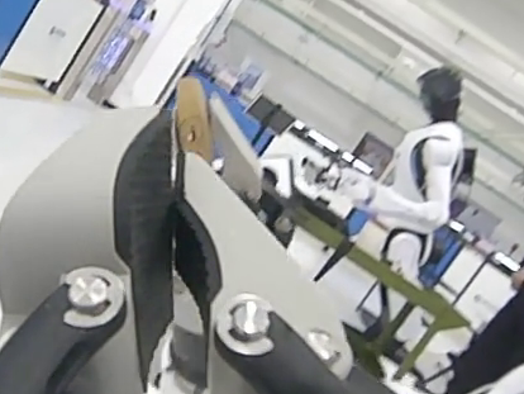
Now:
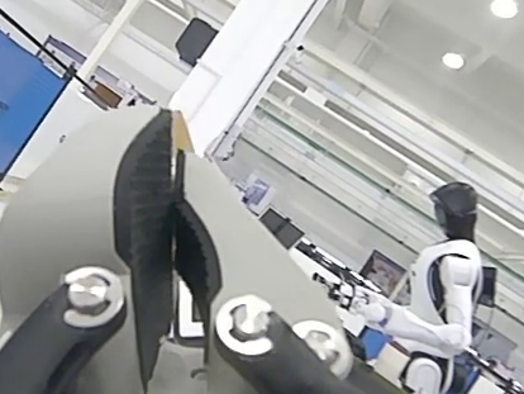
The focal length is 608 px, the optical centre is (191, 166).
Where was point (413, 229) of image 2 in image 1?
[405, 111]
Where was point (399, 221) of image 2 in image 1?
[391, 103]
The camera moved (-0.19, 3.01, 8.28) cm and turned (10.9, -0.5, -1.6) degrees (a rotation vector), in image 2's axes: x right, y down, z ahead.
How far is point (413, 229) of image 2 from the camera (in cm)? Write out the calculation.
In image 1: (405, 111)
Lens distortion: small
Without the rotation = (405, 111) rotated by (-10.9, 0.5, 1.6) degrees = (411, 233)
Parallax in y = 233 - 229 = 4 px, too small to triangulate
Depth ≈ 776.8 cm
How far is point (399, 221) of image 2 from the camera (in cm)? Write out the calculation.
In image 1: (391, 103)
Lens distortion: small
Without the rotation = (391, 103) rotated by (-10.9, 0.5, 1.6) degrees = (397, 225)
Parallax in y = 225 - 221 = 4 px, too small to triangulate
Depth ≈ 782.5 cm
